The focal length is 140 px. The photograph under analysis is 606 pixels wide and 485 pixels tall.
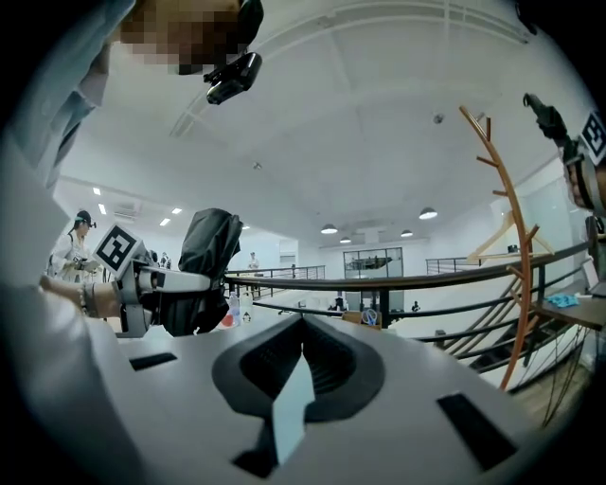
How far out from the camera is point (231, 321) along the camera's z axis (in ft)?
2.50

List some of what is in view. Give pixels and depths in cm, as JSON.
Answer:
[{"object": "umbrella", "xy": [204, 265], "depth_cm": 18.6}]

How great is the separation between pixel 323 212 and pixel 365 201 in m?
1.70

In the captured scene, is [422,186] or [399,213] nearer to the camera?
[422,186]

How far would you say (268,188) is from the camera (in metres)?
3.81

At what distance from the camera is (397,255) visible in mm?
6006

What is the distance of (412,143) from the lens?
2266 millimetres

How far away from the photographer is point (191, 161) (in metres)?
2.12

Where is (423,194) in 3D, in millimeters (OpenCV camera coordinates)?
(4092, -1735, 3908)

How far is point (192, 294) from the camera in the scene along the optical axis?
0.16 m

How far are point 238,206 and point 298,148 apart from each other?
193.9 cm

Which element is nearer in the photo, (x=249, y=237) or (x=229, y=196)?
(x=229, y=196)

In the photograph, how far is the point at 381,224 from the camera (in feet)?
19.72

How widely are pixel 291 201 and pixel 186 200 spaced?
10.226ft

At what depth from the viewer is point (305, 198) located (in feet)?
15.46

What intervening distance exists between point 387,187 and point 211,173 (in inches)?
186.50

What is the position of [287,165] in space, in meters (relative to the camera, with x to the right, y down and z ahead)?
(-0.432, -1.966, 3.220)

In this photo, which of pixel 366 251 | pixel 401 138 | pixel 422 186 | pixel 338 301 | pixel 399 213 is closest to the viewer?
pixel 401 138
